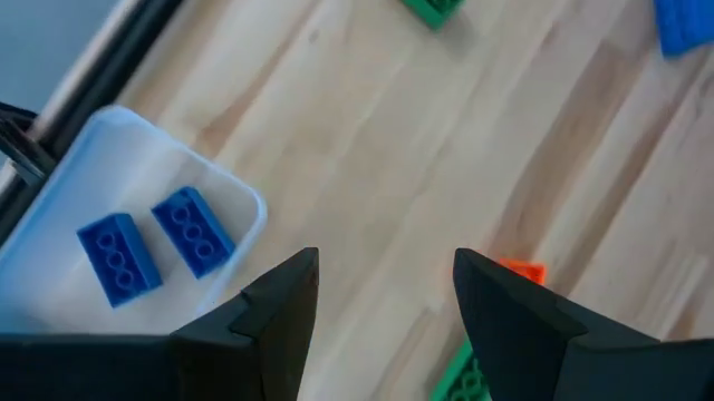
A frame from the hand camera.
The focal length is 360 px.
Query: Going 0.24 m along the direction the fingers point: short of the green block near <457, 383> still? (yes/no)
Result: No
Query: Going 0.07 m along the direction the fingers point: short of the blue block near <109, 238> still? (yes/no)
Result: Yes
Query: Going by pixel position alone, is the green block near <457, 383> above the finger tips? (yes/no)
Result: No.
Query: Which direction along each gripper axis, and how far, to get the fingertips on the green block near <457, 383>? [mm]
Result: In the end effector's own frame, reaching the green block near <457, 383> takes a move of 65 mm to the right, 170 mm down and 117 mm forward.
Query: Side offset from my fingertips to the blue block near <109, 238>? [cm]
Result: Lining my fingers up with the blue block near <109, 238> takes a sideways move of 20.2 cm to the left.
